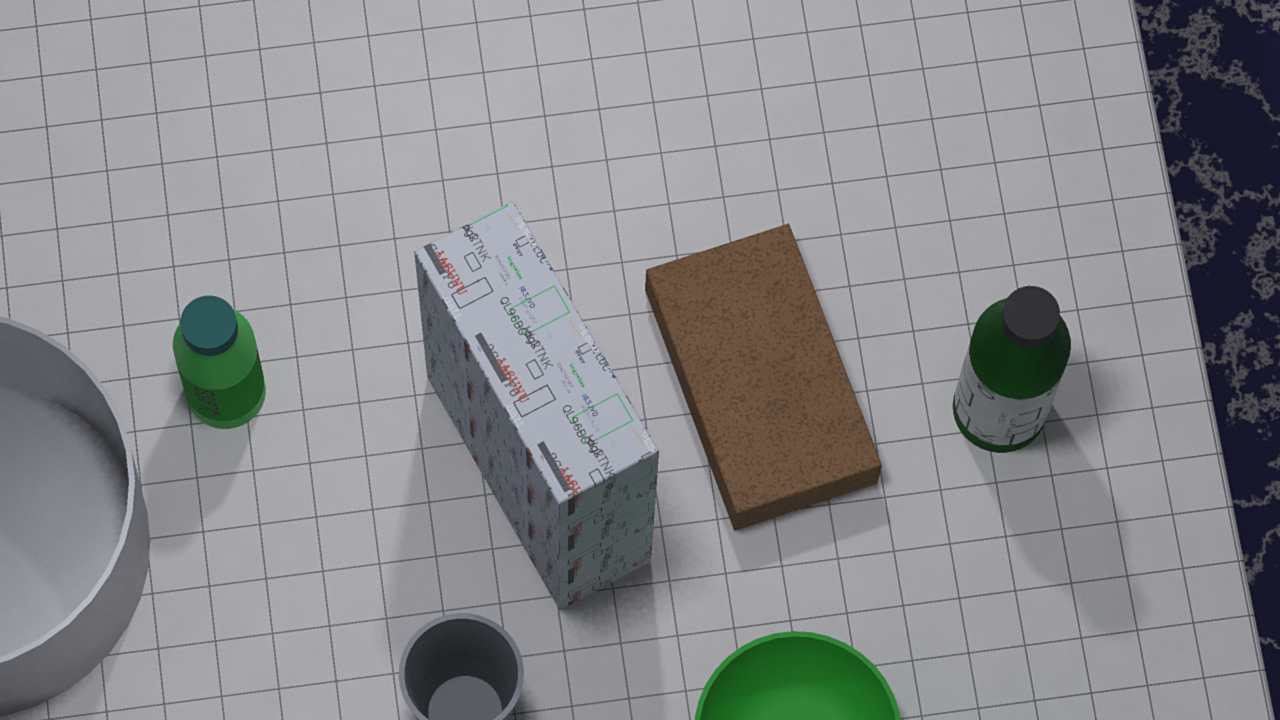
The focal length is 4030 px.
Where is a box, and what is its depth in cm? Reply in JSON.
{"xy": [762, 376], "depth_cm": 223.4}
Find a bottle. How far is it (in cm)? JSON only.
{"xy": [219, 363], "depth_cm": 216.6}
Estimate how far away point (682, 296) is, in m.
2.25
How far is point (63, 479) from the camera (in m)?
2.24
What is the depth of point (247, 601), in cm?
222.5
